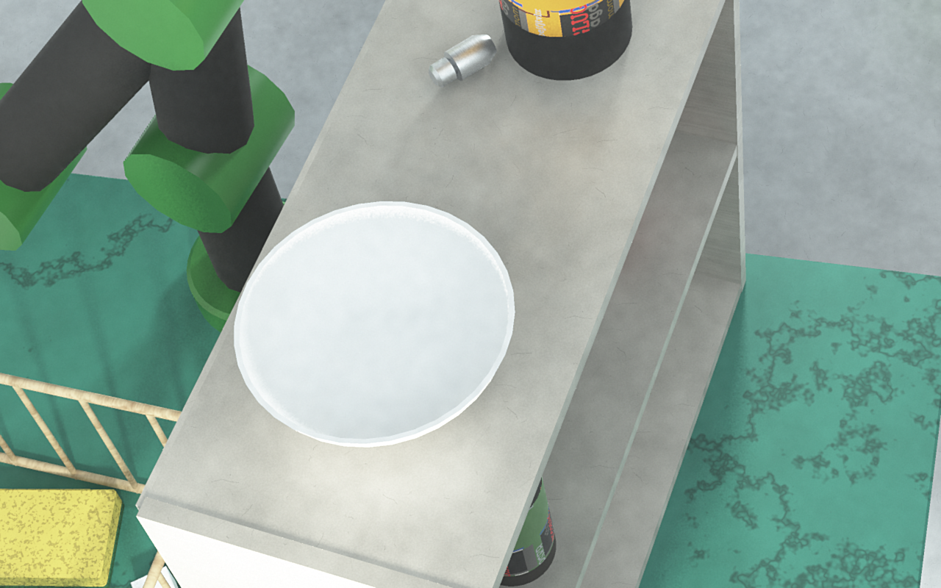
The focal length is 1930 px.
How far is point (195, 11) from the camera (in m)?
1.151
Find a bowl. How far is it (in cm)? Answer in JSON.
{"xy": [374, 323], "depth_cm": 105.5}
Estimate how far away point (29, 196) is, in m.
1.438
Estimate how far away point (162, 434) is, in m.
1.336
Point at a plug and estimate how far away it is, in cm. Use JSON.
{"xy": [463, 59], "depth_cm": 112.9}
